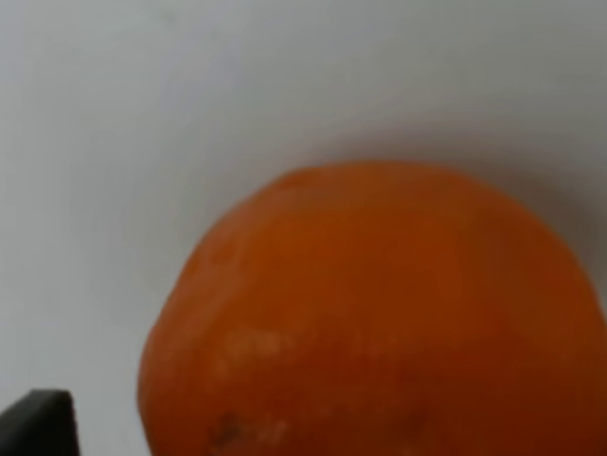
In camera coordinates, the spot at pixel column 311, row 68 has a depth of 14 cm.
The camera is separated from the spot at pixel column 355, row 265 by 10 cm.
The distance between the lens and the spot at pixel column 572, row 115 is 14 cm.
Measured from the camera, the spot at pixel column 37, row 368 is 17 cm away.
The real-world distance between the spot at pixel column 572, row 115 and the spot at pixel column 355, row 265 is approximately 7 cm.
The spot at pixel column 504, row 74 appears at a camera distance of 14 cm.
The real-world distance between the spot at pixel column 37, row 368 and the spot at pixel column 504, row 74 is approximately 12 cm.
